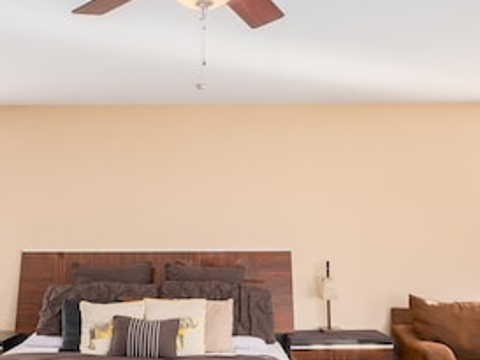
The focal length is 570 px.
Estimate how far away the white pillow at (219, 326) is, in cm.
387.3
